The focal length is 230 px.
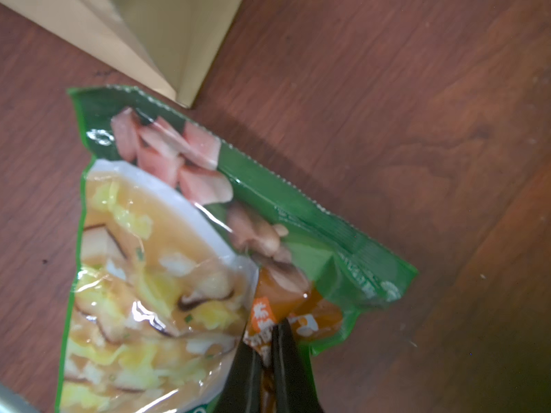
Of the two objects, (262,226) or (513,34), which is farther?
(513,34)

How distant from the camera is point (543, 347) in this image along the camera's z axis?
0.11 m

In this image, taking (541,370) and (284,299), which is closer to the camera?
(284,299)

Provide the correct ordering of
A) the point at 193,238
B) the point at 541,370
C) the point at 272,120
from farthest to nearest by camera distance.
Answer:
the point at 541,370
the point at 272,120
the point at 193,238

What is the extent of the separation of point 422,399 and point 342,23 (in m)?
0.16

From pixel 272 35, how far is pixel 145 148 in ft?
0.21

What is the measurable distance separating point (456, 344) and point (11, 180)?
0.636 feet

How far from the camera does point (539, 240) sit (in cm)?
11.2

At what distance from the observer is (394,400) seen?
105mm

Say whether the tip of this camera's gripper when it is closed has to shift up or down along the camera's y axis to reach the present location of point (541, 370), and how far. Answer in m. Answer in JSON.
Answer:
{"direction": "down", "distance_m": 0.023}

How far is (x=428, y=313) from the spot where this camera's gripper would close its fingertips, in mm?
71

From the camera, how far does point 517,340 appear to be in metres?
0.11

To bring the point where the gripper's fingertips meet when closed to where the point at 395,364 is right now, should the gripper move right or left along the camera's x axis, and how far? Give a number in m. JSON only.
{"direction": "right", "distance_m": 0.055}

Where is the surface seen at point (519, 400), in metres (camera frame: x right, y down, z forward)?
(0.115, 0.085, 0.113)

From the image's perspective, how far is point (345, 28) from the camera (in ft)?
0.32

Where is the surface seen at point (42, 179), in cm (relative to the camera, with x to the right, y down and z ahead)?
(-8.7, -0.9, 8.4)

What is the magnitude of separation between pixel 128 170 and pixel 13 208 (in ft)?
0.18

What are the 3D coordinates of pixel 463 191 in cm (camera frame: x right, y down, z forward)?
(8.4, -0.6, 10.6)

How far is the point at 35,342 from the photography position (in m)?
0.09

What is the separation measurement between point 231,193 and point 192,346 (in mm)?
49

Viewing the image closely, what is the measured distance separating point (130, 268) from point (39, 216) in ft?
0.15

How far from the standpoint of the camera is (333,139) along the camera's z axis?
0.10m

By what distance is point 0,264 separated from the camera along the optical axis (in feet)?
0.27

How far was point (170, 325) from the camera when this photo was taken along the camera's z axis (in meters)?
0.07

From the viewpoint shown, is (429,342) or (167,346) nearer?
(167,346)

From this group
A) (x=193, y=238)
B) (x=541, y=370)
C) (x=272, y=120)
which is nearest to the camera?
(x=193, y=238)

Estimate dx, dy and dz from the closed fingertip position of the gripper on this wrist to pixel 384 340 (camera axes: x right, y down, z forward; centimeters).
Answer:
(4.9, 0.5, 0.8)
